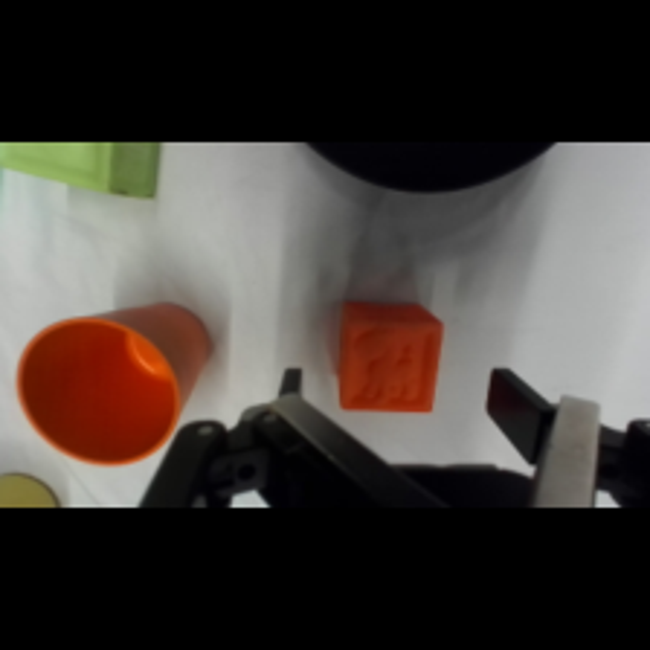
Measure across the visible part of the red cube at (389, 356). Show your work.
True size ≈ 5.5 cm
Endpoints: (338, 356), (439, 356)
Apparent size = 439 - 338 = 101 px
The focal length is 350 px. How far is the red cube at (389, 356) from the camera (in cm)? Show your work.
Depth = focal length * true size / apparent size = 350 * 5.5 / 101 = 19.1 cm
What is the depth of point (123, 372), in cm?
23.2
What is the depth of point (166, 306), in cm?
22.5
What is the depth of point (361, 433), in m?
0.260
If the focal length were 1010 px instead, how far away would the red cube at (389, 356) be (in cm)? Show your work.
Depth = focal length * true size / apparent size = 1010 * 5.5 / 101 = 55.0 cm
